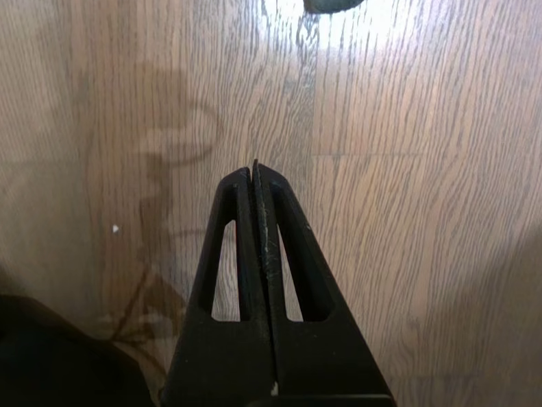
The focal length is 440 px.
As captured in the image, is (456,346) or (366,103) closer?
(366,103)

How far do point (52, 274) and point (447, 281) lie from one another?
489mm

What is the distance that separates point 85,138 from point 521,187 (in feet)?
1.611

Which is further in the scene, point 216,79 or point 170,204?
point 170,204

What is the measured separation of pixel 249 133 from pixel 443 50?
211mm

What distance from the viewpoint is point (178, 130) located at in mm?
460

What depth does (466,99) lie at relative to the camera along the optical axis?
0.486m

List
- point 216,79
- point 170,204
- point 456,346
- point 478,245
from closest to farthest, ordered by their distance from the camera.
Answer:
point 216,79 < point 170,204 < point 478,245 < point 456,346

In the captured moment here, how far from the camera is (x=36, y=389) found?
369 mm

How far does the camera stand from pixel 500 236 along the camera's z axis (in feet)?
1.831

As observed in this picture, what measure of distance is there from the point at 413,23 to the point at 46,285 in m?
0.508

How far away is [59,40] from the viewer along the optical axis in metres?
0.412

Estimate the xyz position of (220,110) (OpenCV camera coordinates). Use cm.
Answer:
(-5.5, -9.7, 45.7)

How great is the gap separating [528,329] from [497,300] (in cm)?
7.0

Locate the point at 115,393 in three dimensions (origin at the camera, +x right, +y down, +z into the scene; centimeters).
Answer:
(-18.7, 22.6, 50.6)

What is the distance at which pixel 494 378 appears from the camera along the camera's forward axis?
65.0cm

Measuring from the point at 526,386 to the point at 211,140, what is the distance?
0.562 metres

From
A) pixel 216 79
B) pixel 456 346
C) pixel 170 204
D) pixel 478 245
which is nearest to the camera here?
pixel 216 79

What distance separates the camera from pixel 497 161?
519mm

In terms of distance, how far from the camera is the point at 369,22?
443mm

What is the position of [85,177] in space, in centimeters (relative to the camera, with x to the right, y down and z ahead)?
(-20.8, -3.0, 47.0)

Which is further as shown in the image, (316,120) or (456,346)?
(456,346)

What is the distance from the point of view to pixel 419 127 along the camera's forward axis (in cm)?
49.0
